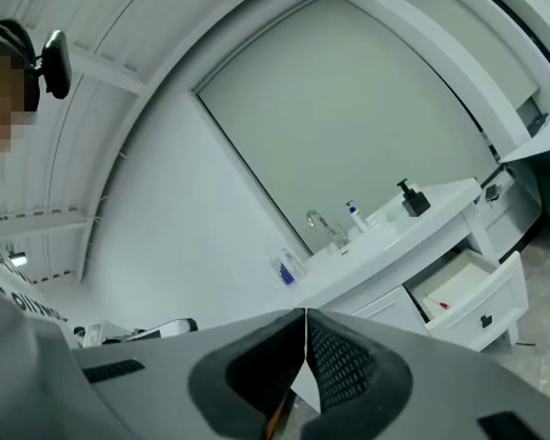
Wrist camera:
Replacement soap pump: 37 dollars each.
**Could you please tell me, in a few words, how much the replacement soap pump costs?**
37 dollars each.

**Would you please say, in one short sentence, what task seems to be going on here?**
A gripper seems to be working at a bathroom-style vanity, perhaps putting something in a drawer or closing it.

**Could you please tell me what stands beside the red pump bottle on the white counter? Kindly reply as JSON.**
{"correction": "The dark pump bottle on the counter is black, not red.", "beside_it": "a white bottle with a blue part"}

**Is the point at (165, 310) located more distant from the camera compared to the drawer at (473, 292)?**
yep

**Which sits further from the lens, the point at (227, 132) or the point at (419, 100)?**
the point at (227, 132)

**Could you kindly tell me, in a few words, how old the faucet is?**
Sorry, the photo can't show that.

